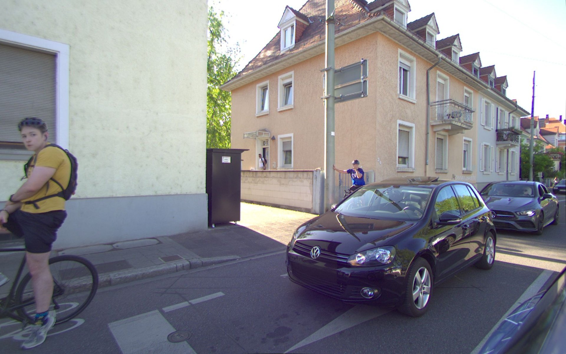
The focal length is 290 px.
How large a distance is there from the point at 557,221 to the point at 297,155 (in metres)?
10.5

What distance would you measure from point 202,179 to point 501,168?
25861 mm

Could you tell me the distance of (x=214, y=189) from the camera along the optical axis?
7.42 m

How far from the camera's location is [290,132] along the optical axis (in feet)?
52.9

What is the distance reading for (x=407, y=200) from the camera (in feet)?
19.3

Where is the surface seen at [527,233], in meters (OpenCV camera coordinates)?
(6.52, 1.51, 7.68)

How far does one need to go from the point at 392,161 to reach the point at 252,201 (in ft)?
21.1

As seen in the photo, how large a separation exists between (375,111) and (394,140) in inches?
69.5

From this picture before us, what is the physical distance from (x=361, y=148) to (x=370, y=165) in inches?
33.8

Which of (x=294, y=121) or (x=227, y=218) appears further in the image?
(x=294, y=121)

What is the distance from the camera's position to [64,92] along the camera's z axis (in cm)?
538

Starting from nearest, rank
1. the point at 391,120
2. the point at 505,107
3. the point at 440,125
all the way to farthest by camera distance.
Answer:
the point at 391,120
the point at 440,125
the point at 505,107

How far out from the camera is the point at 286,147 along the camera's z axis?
54.8 feet

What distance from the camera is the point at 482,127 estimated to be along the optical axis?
20855 mm

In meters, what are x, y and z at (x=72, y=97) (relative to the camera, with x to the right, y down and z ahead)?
(-3.87, -1.37, 5.47)

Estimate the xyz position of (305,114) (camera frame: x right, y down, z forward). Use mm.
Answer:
(1372, -2978, 15238)

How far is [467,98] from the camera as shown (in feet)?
61.8

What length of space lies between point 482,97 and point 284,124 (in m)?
14.8

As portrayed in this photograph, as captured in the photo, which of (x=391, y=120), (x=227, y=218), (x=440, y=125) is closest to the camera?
(x=227, y=218)

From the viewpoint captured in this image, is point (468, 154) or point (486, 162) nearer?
point (468, 154)

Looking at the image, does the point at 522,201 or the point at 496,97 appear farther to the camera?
the point at 496,97

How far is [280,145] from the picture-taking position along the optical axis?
1688cm

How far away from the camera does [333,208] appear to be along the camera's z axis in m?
4.63
